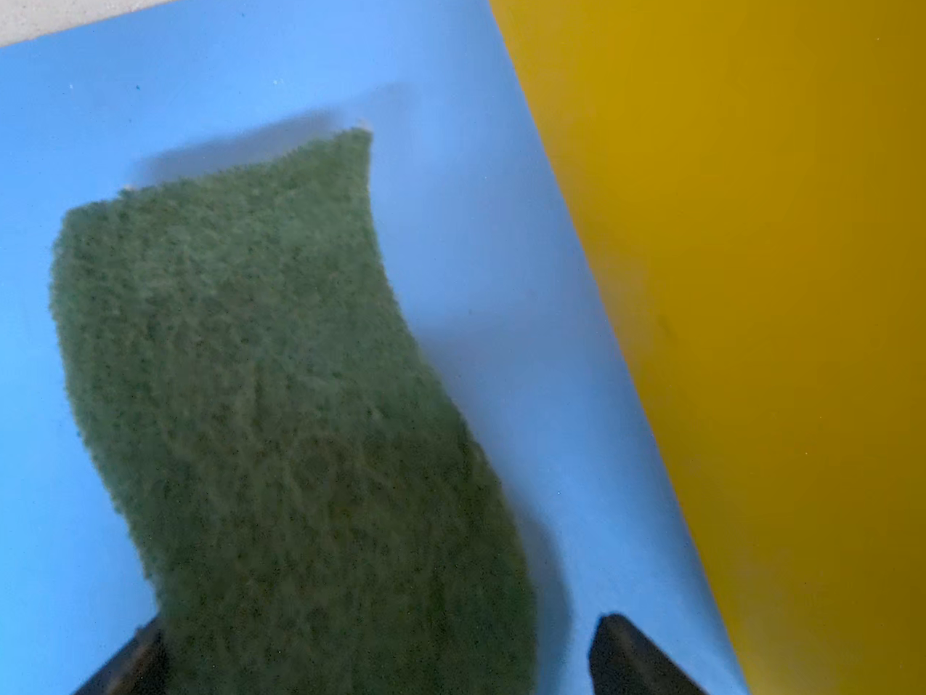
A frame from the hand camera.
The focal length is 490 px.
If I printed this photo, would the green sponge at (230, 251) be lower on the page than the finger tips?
No.
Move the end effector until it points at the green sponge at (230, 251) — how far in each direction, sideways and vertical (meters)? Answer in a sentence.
The offset is 0.034 meters to the left and 0.058 meters up.
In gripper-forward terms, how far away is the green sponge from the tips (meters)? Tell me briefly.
The green sponge: 0.045 meters.
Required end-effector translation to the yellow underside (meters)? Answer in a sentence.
0.053 meters to the right, 0.086 meters up and 0.003 meters forward to get there.
